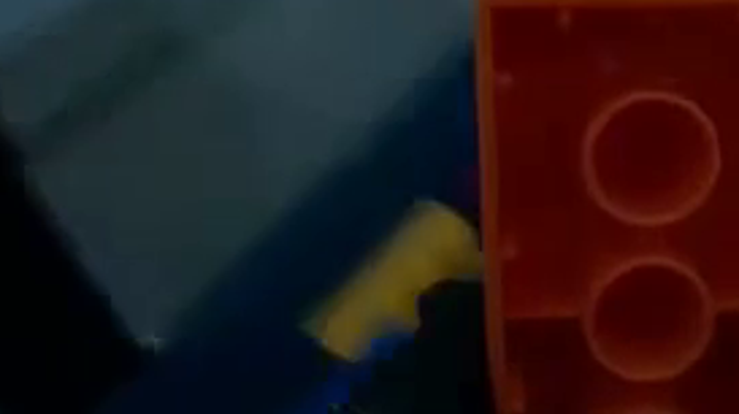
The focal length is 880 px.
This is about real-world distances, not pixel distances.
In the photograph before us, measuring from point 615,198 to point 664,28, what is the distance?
0.017 m

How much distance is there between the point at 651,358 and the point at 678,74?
0.027 m

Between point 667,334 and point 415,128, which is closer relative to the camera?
point 667,334

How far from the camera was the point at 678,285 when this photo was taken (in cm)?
8.1

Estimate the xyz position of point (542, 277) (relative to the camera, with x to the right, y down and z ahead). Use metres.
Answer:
(0.017, 0.007, 0.084)

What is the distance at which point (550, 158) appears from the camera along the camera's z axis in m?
0.082

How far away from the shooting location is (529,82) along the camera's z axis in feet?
0.265

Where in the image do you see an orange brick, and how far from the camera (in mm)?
(645, 299), 82 mm

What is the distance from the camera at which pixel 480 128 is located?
83 mm

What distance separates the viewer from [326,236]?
0.303m

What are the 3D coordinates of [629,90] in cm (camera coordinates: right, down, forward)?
(2.4, -1.1, 8.0)

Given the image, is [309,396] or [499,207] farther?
[309,396]

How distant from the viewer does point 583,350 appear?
0.085 m

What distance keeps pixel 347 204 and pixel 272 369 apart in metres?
0.059

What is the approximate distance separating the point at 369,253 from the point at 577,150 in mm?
236

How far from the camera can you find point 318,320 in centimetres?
30.3

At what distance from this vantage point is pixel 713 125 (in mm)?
79
